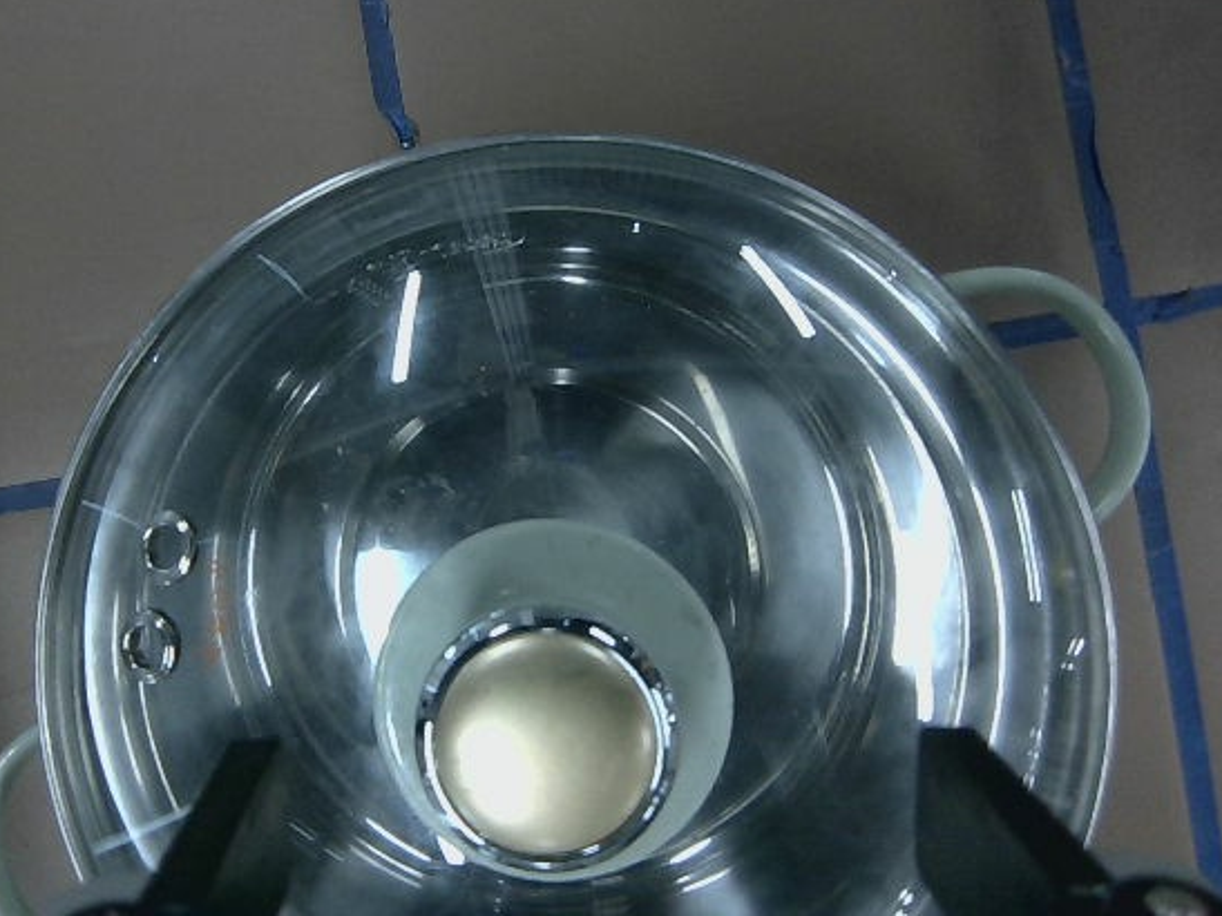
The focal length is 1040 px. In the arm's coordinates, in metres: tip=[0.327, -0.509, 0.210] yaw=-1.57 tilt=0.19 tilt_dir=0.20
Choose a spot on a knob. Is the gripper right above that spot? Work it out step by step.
Knob: at (543, 740)
Spot straight below the gripper: (590, 733)
Error right in the picture ≈ -0.007 m
Error up in the picture ≈ -0.001 m
Picture right, in the arm's axes = (cos(yaw), sin(yaw)) = (cos(-1.57), sin(-1.57)) = (0.001, -1.000)
Picture up, in the arm's axes = (-sin(yaw), cos(yaw)) = (1.000, 0.001)
Move = error right × picture right + error up × picture up = -0.007 × (0.001, -1.000) + (-0.001) × (1.000, 0.001) = (-0.001, 0.007) m
New position = tip + move = (0.327, -0.509) + (-0.001, 0.007) = (0.326, -0.502) m
Length of the move = √((-0.001)² + 0.007²) = 0.007 m
Lined up (within 0.02 m)? 0.007 < 0.02, so yes
